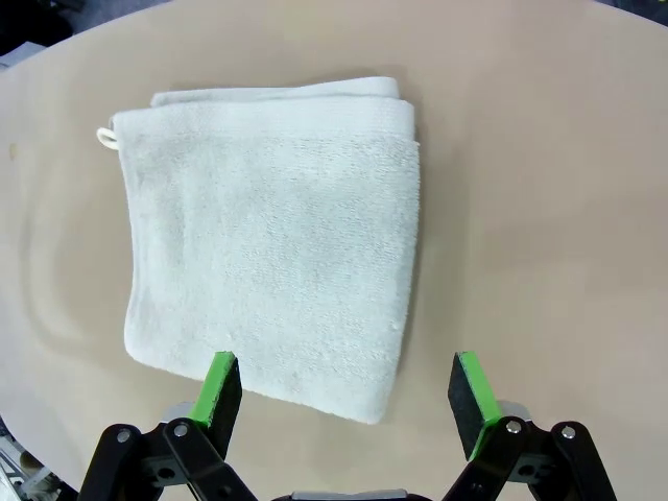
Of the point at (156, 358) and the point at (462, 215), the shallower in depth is the point at (462, 215).
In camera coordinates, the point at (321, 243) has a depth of 20.9 cm.
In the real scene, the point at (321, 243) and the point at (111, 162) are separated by 18.0 cm, point to point.
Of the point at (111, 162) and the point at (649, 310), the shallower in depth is the point at (649, 310).
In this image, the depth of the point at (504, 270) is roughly 18.8 cm.
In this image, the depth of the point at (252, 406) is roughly 25.5 cm.
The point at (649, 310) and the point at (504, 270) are 10.0 cm apart.
